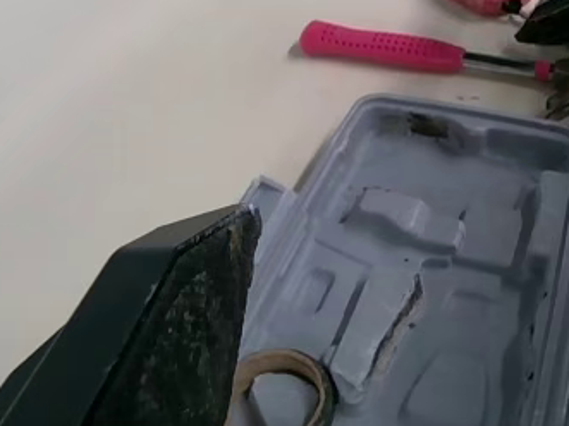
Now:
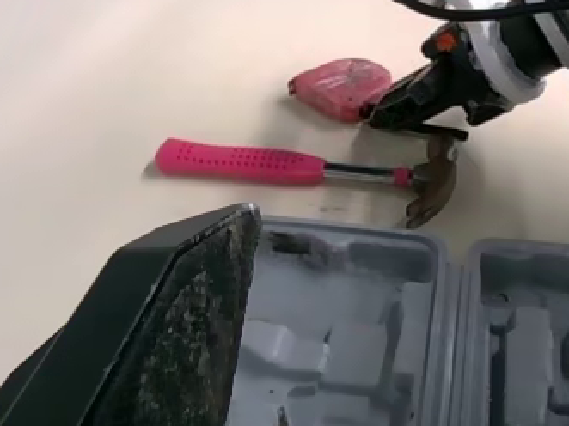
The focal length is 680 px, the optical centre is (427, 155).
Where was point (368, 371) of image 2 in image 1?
[501, 252]
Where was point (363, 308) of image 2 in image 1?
[499, 192]
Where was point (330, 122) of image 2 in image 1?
[471, 14]
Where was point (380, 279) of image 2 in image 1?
[516, 167]
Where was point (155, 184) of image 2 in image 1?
[299, 64]
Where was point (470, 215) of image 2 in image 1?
out of view
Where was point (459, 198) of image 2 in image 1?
out of view
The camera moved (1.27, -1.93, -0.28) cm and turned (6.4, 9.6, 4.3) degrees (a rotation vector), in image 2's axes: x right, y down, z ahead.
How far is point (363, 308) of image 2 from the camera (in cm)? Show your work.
Match in image 1: (499, 192)
Lens distortion: small
Corrected for the turn = (499, 192) rotated by (-6.4, -9.6, -4.3) degrees = (390, 267)
Shift in y = 267 − 308 = -41 px
Pixels from centre = 267 − 155 = 112 px
Depth = (focal length × move down − pixels from centre × move ahead) / shift = (680 × (-1.93) − 112 × (-0.28)) / (-41) = (-1312.4 − (-31.36)) / (-41) = -1281.04 / (-41) = 31.2 cm
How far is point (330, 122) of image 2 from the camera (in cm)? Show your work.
Match in image 1: (471, 14)
Lens distortion: small
Corrected for the turn = (471, 14) rotated by (-6.4, -9.6, -4.3) degrees = (349, 93)
Shift in y = 93 − 122 = -29 px
Pixels from centre = 93 − 155 = -62 px
Depth = (focal length × move down − pixels from centre × move ahead) / shift = (680 × (-1.93) − (-62) × (-0.28)) / (-29) = (-1312.4 − 17.36) / (-29) = -1329.76 / (-29) = 45.9 cm
